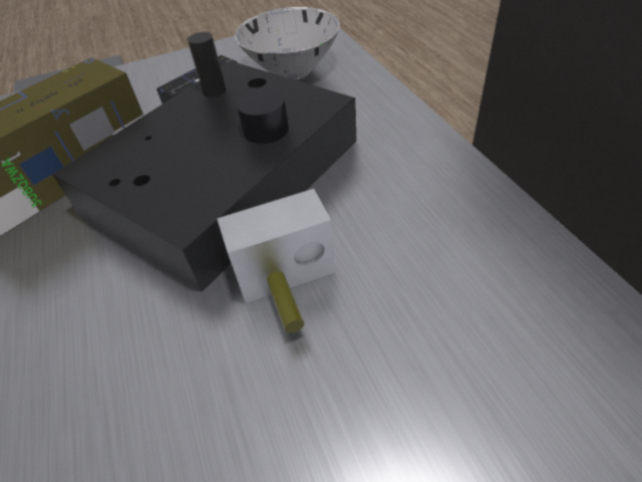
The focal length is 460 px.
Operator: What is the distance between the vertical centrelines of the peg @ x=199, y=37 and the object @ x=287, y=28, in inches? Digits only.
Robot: 4.9
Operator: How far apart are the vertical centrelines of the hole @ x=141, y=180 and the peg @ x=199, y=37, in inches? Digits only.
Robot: 4.9
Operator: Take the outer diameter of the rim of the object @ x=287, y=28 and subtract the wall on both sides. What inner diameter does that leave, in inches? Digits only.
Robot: 4.2
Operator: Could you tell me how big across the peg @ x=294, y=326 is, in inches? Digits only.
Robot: 0.5
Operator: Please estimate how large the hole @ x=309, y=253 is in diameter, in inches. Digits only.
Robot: 0.8
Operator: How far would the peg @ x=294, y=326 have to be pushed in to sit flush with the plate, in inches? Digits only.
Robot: 1.6
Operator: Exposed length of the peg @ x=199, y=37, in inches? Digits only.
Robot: 1.9
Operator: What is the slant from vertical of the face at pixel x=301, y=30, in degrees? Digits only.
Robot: 37
